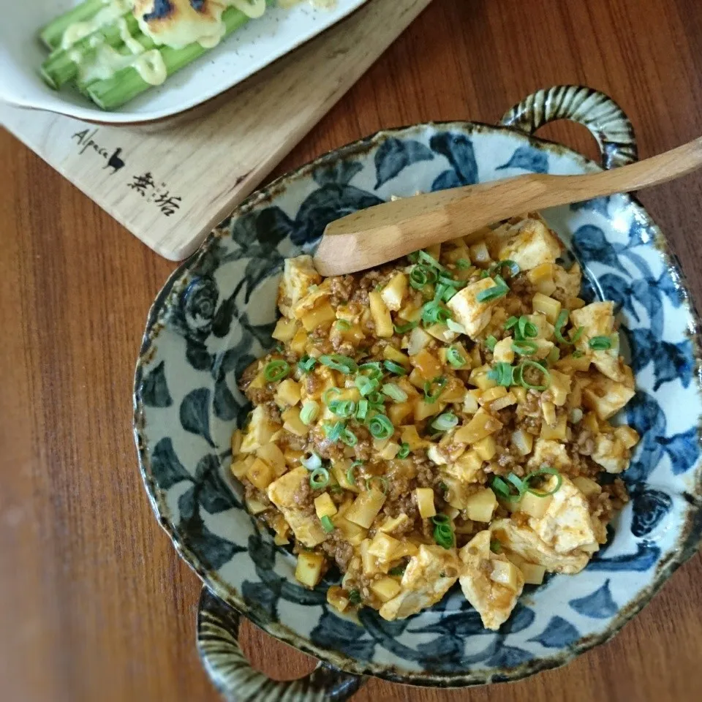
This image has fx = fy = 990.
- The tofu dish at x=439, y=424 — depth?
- 42.1 cm
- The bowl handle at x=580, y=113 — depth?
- 43.3 cm
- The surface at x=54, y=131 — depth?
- 50.9 cm
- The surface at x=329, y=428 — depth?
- 41.7 cm
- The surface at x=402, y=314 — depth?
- 42.9 cm
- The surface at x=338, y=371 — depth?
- 42.5 cm
